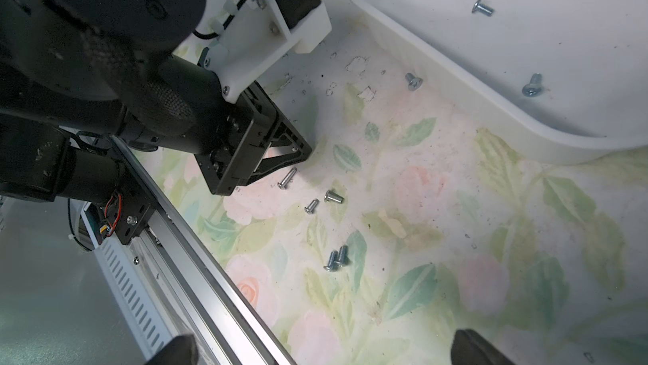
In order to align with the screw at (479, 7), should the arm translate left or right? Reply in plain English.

Right.

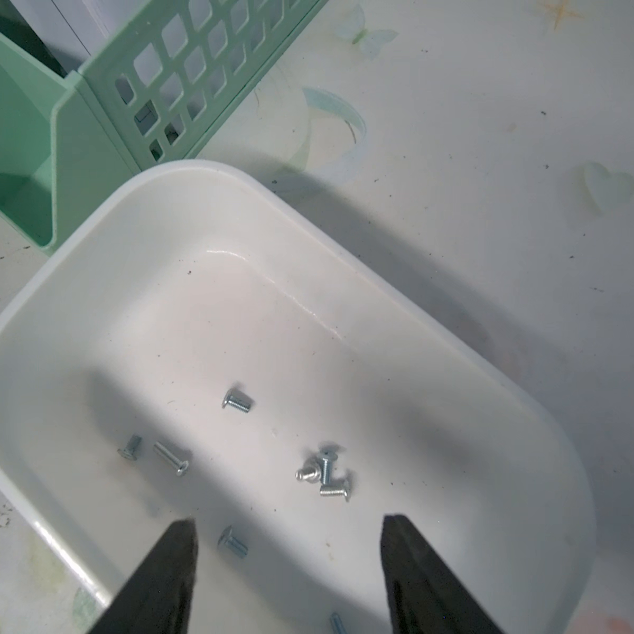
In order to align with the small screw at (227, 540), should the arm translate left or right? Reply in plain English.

Left.

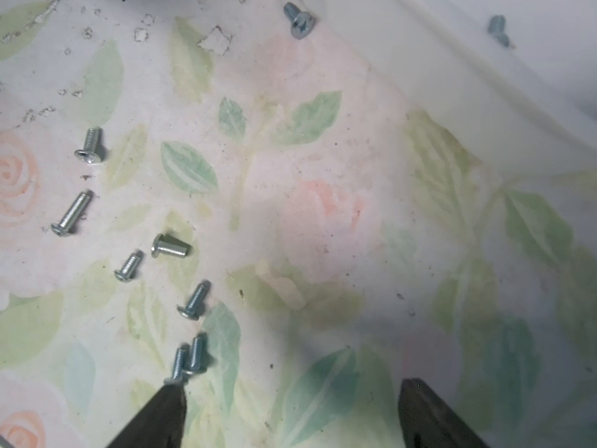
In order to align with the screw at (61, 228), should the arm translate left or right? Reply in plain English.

Left.

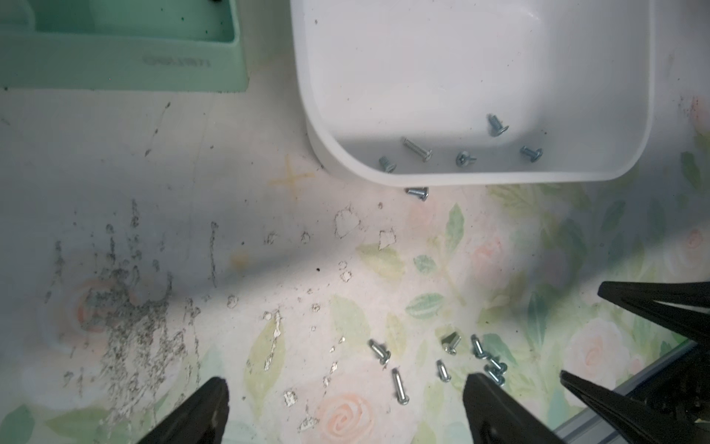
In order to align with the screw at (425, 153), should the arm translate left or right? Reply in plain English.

Right.

